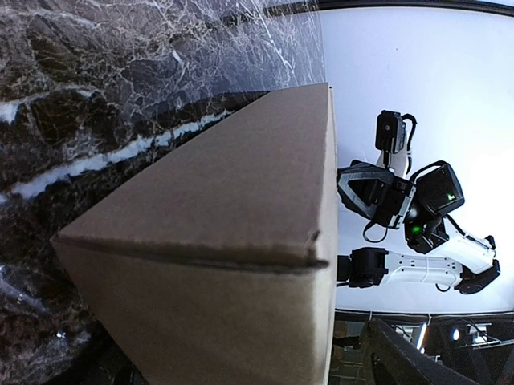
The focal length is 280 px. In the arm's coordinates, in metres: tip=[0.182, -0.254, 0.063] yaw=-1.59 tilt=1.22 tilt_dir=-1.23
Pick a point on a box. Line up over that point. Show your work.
Box: pixel (217, 241)
Going straight down, the gripper lands at: (144, 309)
Error right in the picture ≈ -0.042 m (measured parallel to the ground, though from here the point appears right of the landing spot)
Error up in the picture ≈ 0.049 m
Picture right, in the arm's axes = (cos(yaw), sin(yaw)) = (cos(-1.59), sin(-1.59)) = (-0.019, -1.000)
Picture up, in the arm's axes = (-sin(yaw), cos(yaw)) = (1.000, -0.019)
Move = error right * picture right + error up * picture up = -0.042 * (-0.019, -1.000) + 0.049 * (1.000, -0.019) = (0.050, 0.041) m
Target = tip + move = (0.182, -0.254) + (0.050, 0.041) = (0.232, -0.213) m
Distance to move = sqrt(0.050^2 + 0.041^2) = 0.065 m
Lined up to begin with (within 0.02 m)? 0.065 >= 0.02, so no
